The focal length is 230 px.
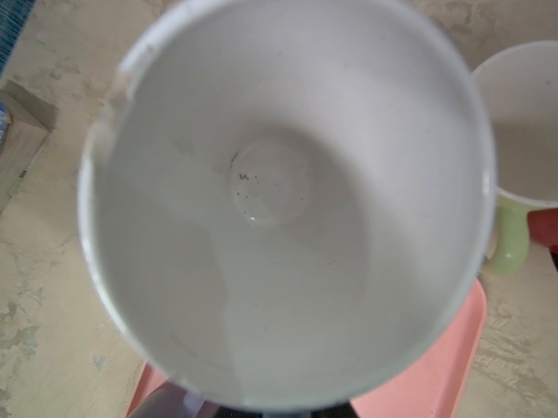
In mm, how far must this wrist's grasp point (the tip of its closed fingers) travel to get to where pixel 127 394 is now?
281

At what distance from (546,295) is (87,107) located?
0.545 m

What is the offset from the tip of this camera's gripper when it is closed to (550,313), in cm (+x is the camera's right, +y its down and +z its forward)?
(21.9, 3.0, 9.1)

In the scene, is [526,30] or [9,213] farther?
[9,213]

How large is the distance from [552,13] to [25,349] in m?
0.675

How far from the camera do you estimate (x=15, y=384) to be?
1.004ft

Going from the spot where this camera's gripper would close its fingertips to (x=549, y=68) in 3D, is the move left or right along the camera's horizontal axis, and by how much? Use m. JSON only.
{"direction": "right", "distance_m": 0.145}

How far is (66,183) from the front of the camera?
32.5 cm

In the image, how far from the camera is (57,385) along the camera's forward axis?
0.291m

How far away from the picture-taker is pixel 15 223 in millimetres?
338

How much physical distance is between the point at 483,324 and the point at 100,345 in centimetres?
39.1

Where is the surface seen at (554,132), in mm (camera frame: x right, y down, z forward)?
(165, -43, 136)

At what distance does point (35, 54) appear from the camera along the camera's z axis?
37.3 cm

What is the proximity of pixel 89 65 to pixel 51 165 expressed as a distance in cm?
14.4

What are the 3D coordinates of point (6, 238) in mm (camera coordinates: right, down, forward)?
(-381, 38, 339)

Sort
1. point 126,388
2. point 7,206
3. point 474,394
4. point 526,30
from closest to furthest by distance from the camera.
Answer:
1. point 474,394
2. point 526,30
3. point 126,388
4. point 7,206

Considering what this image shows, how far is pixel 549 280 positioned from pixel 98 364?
456mm

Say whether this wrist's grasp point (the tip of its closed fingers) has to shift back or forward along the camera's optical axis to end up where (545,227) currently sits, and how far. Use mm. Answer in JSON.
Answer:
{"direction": "forward", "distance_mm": 75}

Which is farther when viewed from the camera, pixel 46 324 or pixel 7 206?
pixel 7 206

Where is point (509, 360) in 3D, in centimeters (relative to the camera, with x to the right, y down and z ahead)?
(18.9, 11.6, 18.9)

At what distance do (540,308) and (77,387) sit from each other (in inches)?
18.72

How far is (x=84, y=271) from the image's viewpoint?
0.301 m

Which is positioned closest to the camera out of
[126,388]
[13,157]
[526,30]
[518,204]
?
[518,204]

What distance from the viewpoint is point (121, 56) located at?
1.078 ft

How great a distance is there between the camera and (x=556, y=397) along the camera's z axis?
180mm

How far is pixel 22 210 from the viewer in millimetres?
338

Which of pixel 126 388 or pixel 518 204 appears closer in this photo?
pixel 518 204
